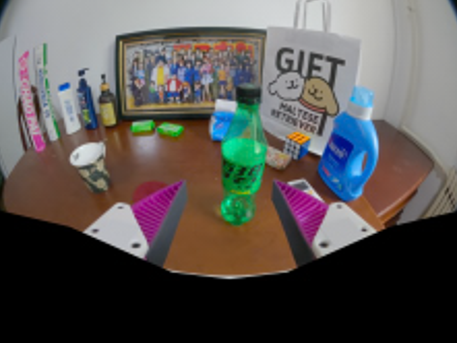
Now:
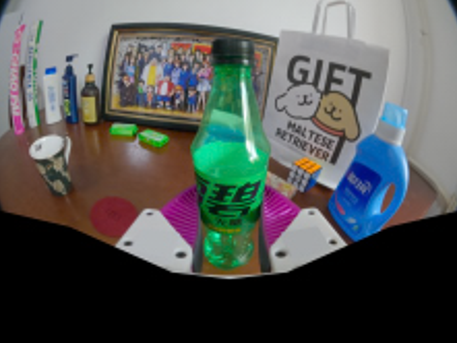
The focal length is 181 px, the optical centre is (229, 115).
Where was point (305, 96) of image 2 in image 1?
[291, 81]
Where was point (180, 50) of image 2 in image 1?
[182, 51]
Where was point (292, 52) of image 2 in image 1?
[279, 45]
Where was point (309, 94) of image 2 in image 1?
[295, 79]
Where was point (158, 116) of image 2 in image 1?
[170, 110]
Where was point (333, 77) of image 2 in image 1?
[314, 65]
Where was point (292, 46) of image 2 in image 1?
[278, 40]
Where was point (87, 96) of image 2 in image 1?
[105, 102]
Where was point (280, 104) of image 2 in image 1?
[272, 89]
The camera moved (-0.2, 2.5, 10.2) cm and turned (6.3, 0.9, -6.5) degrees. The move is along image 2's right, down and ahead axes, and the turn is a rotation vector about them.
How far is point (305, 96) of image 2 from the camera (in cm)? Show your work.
In image 1: (291, 81)
Lens distortion: small
Corrected for the turn = (291, 81) rotated by (-6.3, -0.9, 6.5) degrees = (289, 108)
Parallax in x = 289 - 305 = -16 px
Pixels from centre = 289 - 229 = 60 px
Depth = (focal length · move right - pixels from centre · move ahead) / parallax = (181 · (-0.2) - 60 · 10.2) / (-16) = (-36.2 - 612) / (-16) = -648.2 / (-16) = 40.5 cm
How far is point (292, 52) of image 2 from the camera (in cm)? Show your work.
In image 1: (279, 45)
Lens distortion: too large to triangulate
Depth by eye ≈ 43.1 cm
